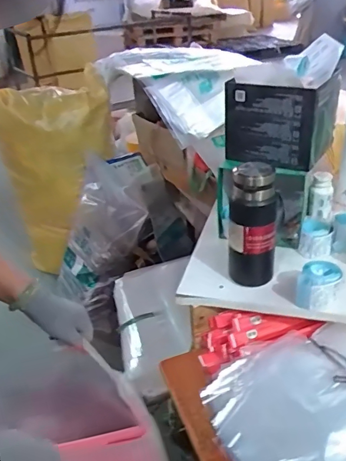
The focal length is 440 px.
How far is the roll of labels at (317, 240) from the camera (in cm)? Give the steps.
Edge pixels: (309, 217), (309, 259)
Physical size: about 8.3 cm
Size in pixels = 259 - 217 = 42 px
Distance from the camera = focal length * physical size / size in pixels = 440 * 8.3 / 42 = 87.0 cm
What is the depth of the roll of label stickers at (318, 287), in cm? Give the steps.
Edge pixels: (318, 260), (318, 309)
Physical size: about 8.4 cm
Size in pixels = 309 - 260 = 49 px
Distance from the camera = focal length * physical size / size in pixels = 440 * 8.4 / 49 = 75.4 cm
